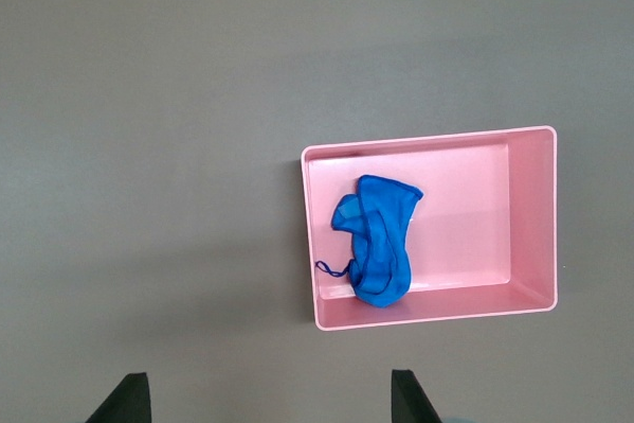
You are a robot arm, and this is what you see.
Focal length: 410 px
How far do the arm's fingertips sit from the rag seen at (378, 238)? In metres, please. Tell me briefly.

0.448 m in a straight line.

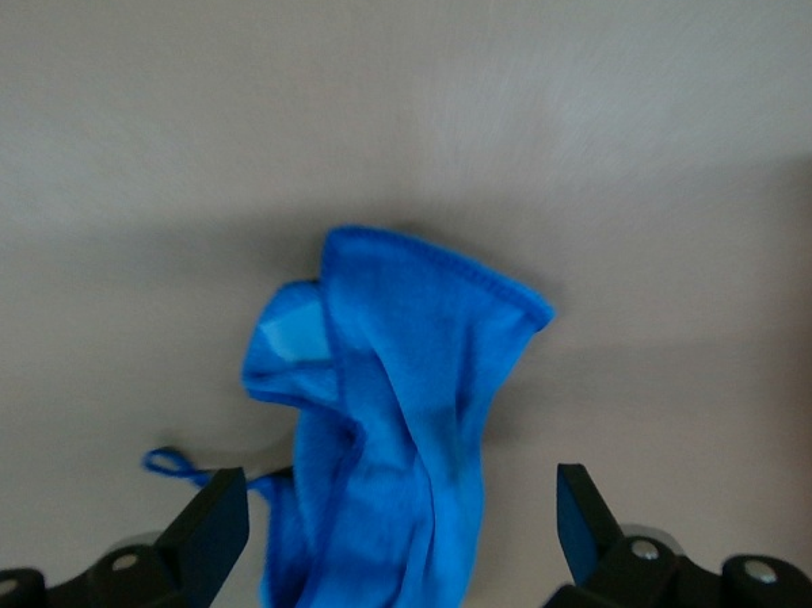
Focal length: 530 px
How far do the arm's fingertips sit from the rag seen at (392, 417)? In metres, please. Tell me briefly.

0.040 m in a straight line.

